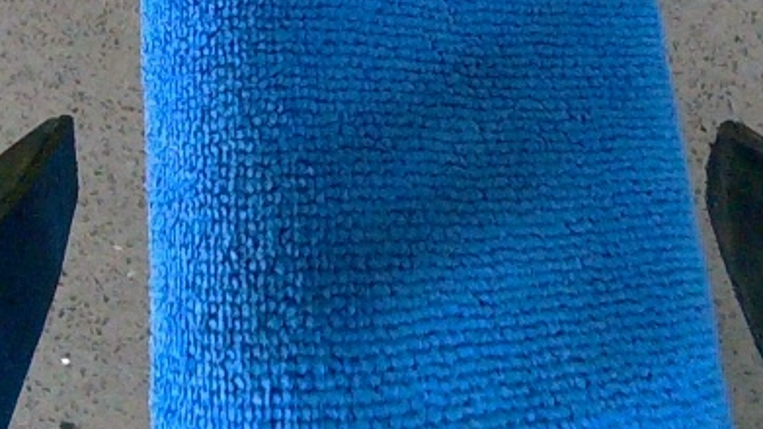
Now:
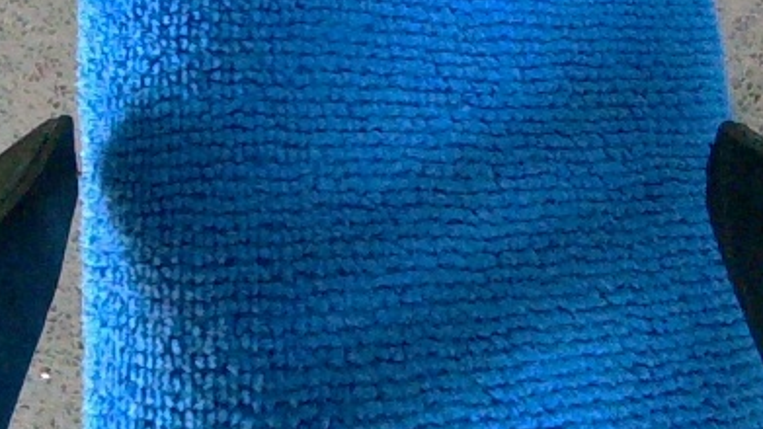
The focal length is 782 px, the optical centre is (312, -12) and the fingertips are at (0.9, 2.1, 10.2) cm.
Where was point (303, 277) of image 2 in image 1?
[332, 201]
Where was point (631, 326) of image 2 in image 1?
[589, 249]
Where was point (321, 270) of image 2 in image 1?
[346, 196]
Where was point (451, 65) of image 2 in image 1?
[444, 42]
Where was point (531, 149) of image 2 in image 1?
[509, 109]
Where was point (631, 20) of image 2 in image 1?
[588, 9]
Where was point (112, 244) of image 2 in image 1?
[177, 181]
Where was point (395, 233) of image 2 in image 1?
[403, 170]
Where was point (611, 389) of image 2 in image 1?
[574, 297]
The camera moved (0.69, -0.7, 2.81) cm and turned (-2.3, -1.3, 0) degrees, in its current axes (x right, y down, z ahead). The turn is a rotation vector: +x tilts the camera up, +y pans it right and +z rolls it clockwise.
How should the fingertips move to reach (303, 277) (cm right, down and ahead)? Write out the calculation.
In image 1: (332, 201)
Lens distortion: small
Corrected for the turn = (332, 201) rotated by (2.3, 1.3, 0) degrees = (349, 168)
Parallax in y = 168 - 277 = -109 px
Pixels from centre = 168 - (-12) = 180 px
Depth = (focal length × move down - pixels from centre × move ahead) / parallax = (782 × (-0.7) - 180 × 2.81) / (-109) = (-547.4 - 505.8) / (-109) = -1053.2 / (-109) = 9.7 cm
Right of the camera = (x - centre x) × depth / focal length = (303 - 312) × 9.7 / 782 = -0.1 cm
Down from the camera = (y - centre y) × depth / focal length = (277 - (-12)) × 9.7 / 782 = 3.6 cm
Offset = (right, down, depth) - fingertips = (-0.1, 3.6, 9.7) - (0.9, 2.1, 10.2) = (-1.0, 1.5, -0.5) cm
Would closing now pinch that exact spot? maybe
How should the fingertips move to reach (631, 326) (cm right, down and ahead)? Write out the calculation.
In image 1: (589, 249)
Lens distortion: small
Corrected for the turn = (589, 249) rotated by (2.3, 1.3, 0) degrees = (606, 217)
Parallax in y = 217 - 326 = -109 px
Pixels from centre = 217 - (-12) = 229 px
Depth = (focal length × move down - pixels from centre × move ahead) / parallax = (782 × (-0.7) - 229 × 2.81) / (-109) = (-547.4 - 643.49) / (-109) = -1190.89 / (-109) = 10.9 cm
Right of the camera = (x - centre x) × depth / focal length = (631 - 312) × 10.9 / 782 = 4.4 cm
Down from the camera = (y - centre y) × depth / focal length = (326 - (-12)) × 10.9 / 782 = 4.7 cm
Offset = (right, down, depth) - fingertips = (4.4, 4.7, 10.9) - (0.9, 2.1, 10.2) = (3.5, 2.6, 0.7) cm
Would closing now pinch that exact spot? no
